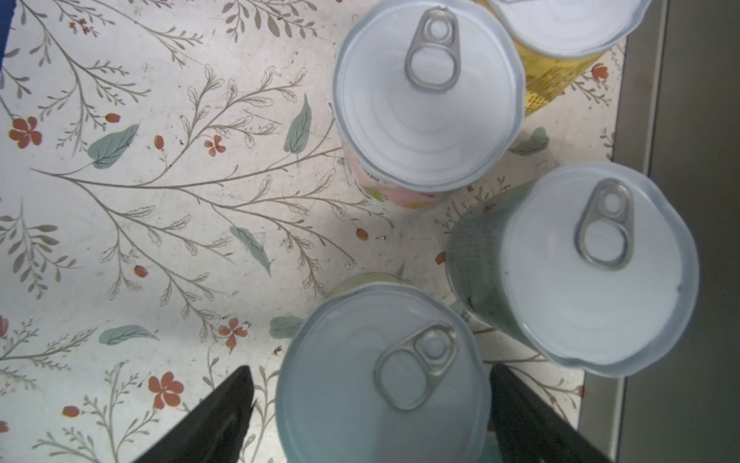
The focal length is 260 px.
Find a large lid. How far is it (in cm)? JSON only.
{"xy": [417, 417], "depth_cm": 8.7}
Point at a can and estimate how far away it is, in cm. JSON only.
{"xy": [571, 264], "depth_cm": 9.8}
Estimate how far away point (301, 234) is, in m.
0.155
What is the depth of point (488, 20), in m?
0.101
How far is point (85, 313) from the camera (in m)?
0.147
